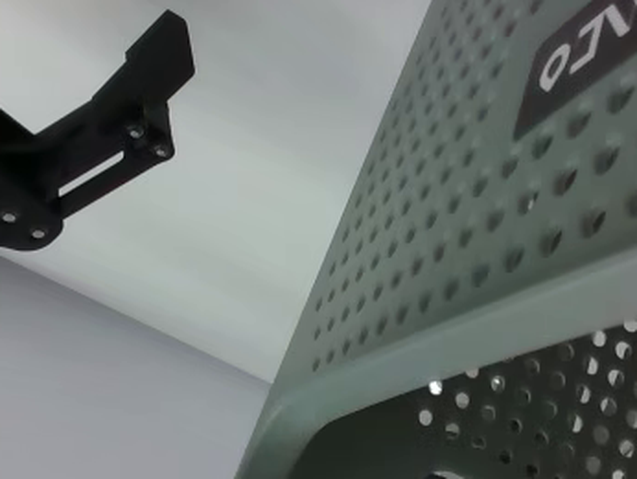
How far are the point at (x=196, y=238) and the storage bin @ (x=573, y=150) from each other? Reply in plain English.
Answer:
Roughly 0.468 m in a straight line.
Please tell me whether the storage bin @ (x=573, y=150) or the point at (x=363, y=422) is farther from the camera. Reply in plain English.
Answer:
The point at (x=363, y=422) is further.
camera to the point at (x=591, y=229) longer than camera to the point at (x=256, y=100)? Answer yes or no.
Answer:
No
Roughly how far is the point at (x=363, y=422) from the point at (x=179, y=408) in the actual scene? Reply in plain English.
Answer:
Looks like 0.510 m.
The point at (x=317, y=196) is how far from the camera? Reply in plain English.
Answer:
Roughly 0.519 m from the viewpoint.
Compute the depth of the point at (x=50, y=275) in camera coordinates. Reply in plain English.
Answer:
Roughly 0.779 m from the viewpoint.
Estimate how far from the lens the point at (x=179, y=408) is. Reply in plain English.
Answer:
0.827 m, roughly.
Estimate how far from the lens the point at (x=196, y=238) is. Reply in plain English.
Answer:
It's about 0.621 m away.
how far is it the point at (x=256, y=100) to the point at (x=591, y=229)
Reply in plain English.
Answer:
About 0.318 m, straight-line.
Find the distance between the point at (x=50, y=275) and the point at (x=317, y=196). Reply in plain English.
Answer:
roughly 0.321 m
